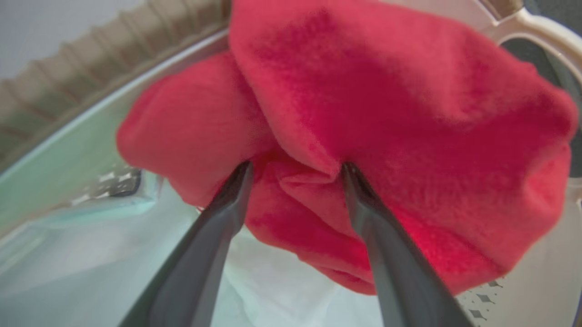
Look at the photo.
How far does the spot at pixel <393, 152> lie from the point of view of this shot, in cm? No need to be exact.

10 centimeters

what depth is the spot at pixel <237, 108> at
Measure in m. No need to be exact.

0.10 meters

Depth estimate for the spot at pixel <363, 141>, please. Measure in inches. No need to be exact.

4 inches

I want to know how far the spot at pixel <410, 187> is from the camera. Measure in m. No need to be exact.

0.10 meters

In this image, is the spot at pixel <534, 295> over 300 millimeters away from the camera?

no

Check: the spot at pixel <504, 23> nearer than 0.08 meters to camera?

no

